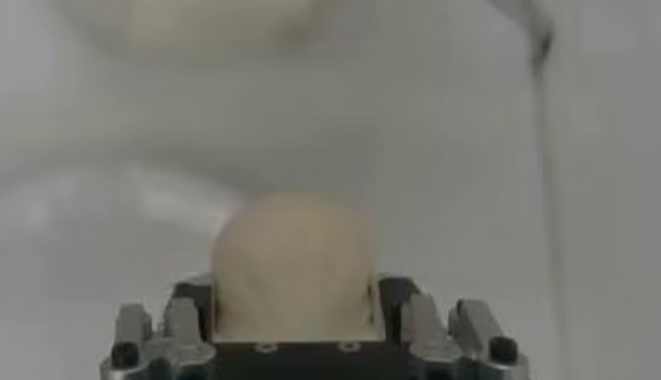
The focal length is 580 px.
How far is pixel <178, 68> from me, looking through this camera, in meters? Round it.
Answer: From the lens, pixel <178, 68> is about 0.45 m away.
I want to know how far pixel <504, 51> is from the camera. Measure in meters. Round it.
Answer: The depth of pixel <504, 51> is 0.53 m.
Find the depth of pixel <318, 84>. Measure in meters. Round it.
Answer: Judging by eye, pixel <318, 84> is 0.48 m from the camera.
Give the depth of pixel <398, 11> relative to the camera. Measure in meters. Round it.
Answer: The scene depth at pixel <398, 11> is 0.51 m.
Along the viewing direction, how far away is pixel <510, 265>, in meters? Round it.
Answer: The camera sees pixel <510, 265> at a depth of 0.50 m.
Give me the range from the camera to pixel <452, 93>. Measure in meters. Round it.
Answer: From where the picture was taken, pixel <452, 93> is about 0.51 m away.
